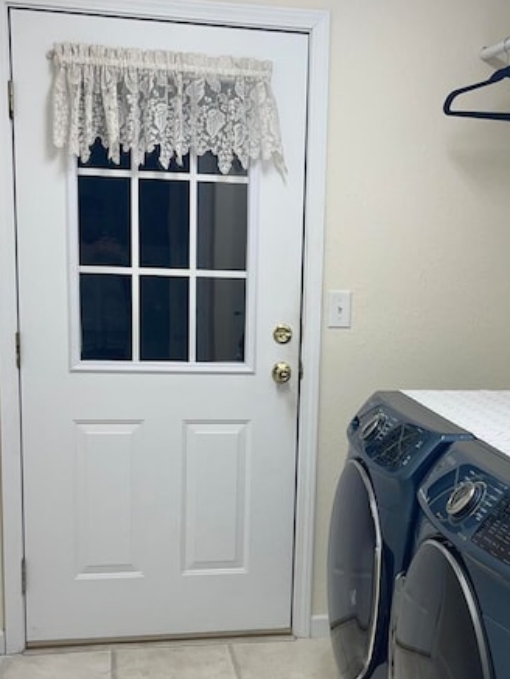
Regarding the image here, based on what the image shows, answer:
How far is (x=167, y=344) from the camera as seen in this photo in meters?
3.15

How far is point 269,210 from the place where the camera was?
123 inches

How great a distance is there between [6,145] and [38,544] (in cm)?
122

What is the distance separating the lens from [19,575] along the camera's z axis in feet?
10.3

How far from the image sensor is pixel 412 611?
6.07ft

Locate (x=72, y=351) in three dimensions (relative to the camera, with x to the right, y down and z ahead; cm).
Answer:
(-56, 4, 311)

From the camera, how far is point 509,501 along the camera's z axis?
1.60 meters

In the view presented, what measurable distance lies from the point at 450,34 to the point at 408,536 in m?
1.77

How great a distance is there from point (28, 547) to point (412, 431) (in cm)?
150

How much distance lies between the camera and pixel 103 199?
3.08 meters

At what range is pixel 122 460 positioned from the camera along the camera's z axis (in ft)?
10.4

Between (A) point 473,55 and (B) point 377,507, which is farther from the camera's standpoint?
(A) point 473,55

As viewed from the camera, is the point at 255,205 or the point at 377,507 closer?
the point at 377,507

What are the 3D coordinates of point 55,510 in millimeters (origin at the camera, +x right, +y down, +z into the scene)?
(-633, 546, 3153)

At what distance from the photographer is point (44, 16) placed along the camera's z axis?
9.83 ft

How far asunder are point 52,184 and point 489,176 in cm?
137

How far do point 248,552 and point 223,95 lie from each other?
145 centimetres

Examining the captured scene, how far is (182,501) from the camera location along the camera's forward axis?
3205 mm

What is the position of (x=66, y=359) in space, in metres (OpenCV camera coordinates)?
(-0.58, 0.07, 3.11)

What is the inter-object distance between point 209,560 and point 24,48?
166 cm

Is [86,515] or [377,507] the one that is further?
[86,515]
